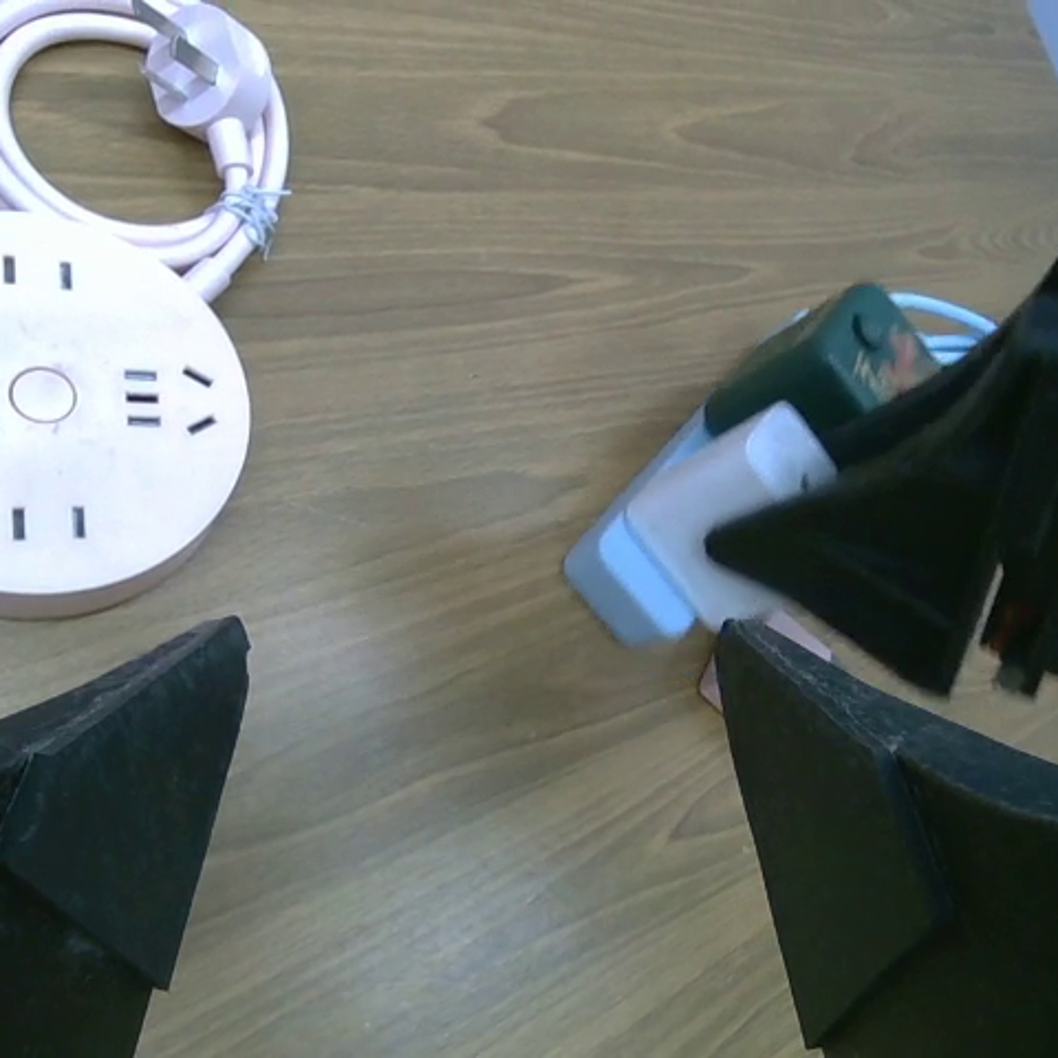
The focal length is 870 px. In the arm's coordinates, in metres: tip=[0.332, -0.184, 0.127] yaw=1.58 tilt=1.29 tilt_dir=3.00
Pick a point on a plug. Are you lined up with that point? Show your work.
Plug: at (208, 67)
Going straight down, the gripper lands at: (302, 726)
Gap right in the image ≈ -0.055 m
Gap up in the image ≈ 0.185 m
Image right, in the arm's axes = (cos(yaw), sin(yaw)) = (cos(1.58), sin(1.58)) = (-0.009, 1.000)
Image up, in the arm's axes = (-sin(yaw), cos(yaw)) = (-1.000, -0.009)
Move = gap right × image right + gap up × image up = -0.055 × (-0.009, 1.000) + 0.185 × (-1.000, -0.009) = (-0.185, -0.057) m
Goal = tip + move = (0.332, -0.184) + (-0.185, -0.057) = (0.147, -0.241) m
Distance to move = √((-0.185)² + (-0.057)²) = 0.194 m
Lined up (within 0.02 m)? 0.194 ≥ 0.02, so no
